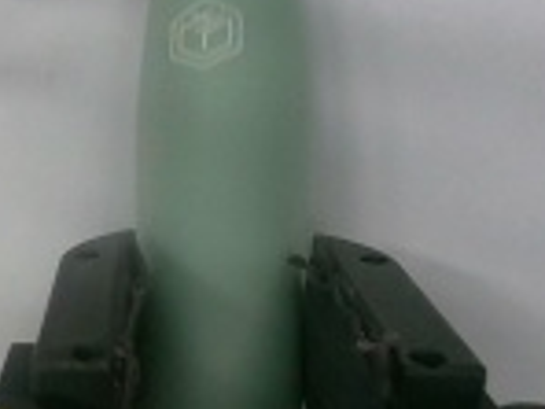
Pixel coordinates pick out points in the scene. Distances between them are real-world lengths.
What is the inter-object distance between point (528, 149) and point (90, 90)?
0.241 feet

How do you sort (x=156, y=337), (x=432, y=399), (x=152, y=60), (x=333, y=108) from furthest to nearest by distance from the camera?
(x=333, y=108) → (x=152, y=60) → (x=156, y=337) → (x=432, y=399)

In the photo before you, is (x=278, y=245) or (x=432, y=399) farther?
(x=278, y=245)

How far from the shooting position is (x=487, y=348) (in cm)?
13.0

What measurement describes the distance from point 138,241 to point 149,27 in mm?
36

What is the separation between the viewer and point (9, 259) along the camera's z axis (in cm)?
12.7

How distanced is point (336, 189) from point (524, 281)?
1.28 inches

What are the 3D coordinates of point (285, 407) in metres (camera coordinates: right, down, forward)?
(0.001, 0.024, 0.094)

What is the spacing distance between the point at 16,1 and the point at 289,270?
0.252 ft

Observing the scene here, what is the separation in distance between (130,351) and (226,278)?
0.021 meters

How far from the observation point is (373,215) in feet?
0.441

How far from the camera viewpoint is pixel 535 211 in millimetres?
137

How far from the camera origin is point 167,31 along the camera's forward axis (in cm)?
11.7

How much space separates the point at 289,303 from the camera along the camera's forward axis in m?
0.099

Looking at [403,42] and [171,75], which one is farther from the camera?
[403,42]

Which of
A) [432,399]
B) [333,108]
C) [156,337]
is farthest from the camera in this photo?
[333,108]

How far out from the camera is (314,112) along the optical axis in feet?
0.457

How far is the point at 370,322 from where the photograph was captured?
3.29 inches

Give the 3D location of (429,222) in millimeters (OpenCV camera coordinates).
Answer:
(24, 3, 135)

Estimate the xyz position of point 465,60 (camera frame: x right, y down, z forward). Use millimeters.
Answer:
(32, -24, 144)

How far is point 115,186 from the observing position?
13.2cm

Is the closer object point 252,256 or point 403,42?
point 252,256

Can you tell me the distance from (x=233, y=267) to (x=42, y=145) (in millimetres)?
53
